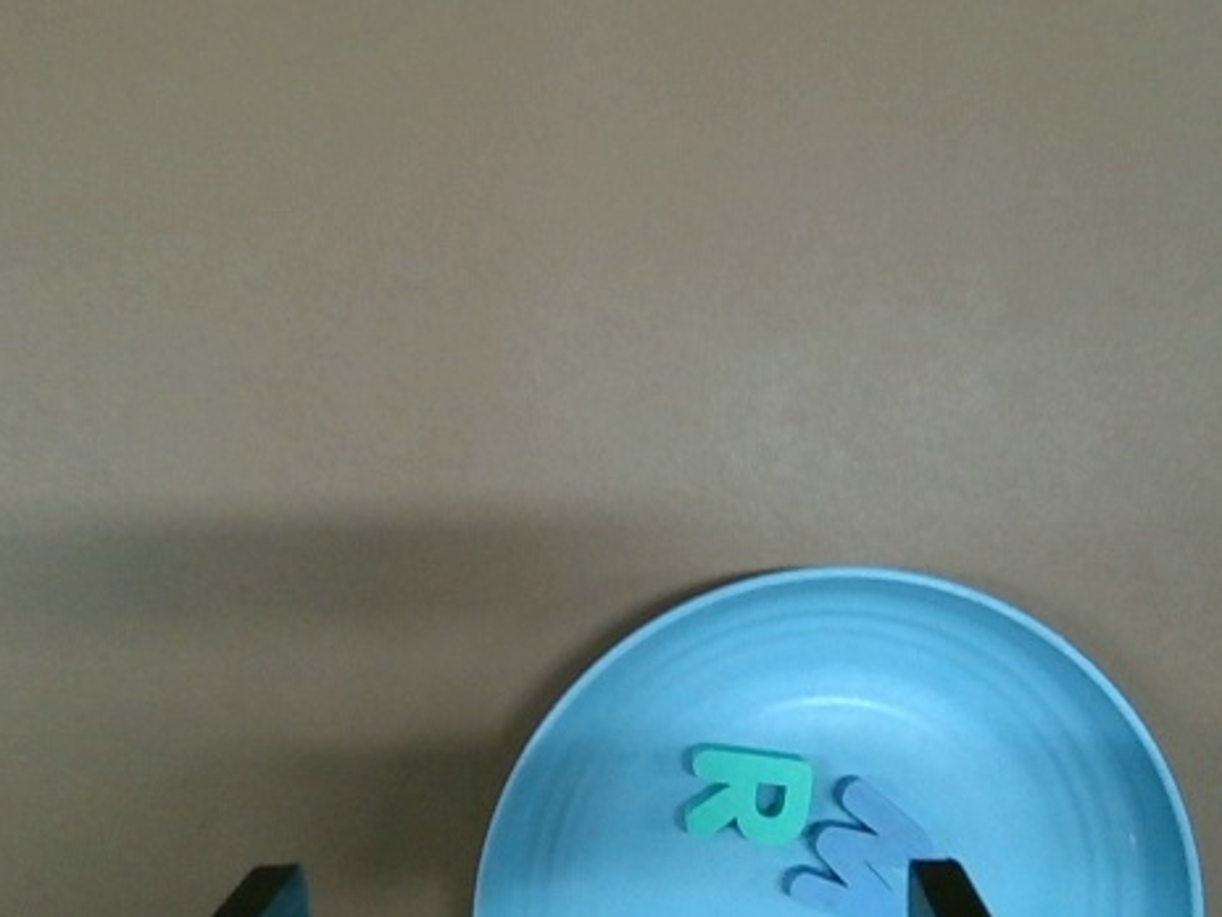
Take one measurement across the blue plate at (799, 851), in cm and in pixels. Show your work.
True span ~ 19.2 cm
Edge pixels: (483, 851), (1194, 851)
Span in pixels = 1194 - 483 = 711 px
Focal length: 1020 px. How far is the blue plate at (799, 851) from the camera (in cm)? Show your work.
Distance from the camera = focal length * true span / span in pixels = 1020 * 19.2 / 711 = 27.5 cm
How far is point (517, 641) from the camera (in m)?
0.29
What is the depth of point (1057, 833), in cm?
29.2
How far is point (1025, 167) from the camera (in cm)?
29.9
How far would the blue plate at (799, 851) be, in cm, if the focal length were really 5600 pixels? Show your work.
Distance from the camera = focal length * true span / span in pixels = 5600 * 19.2 / 711 = 151.2 cm
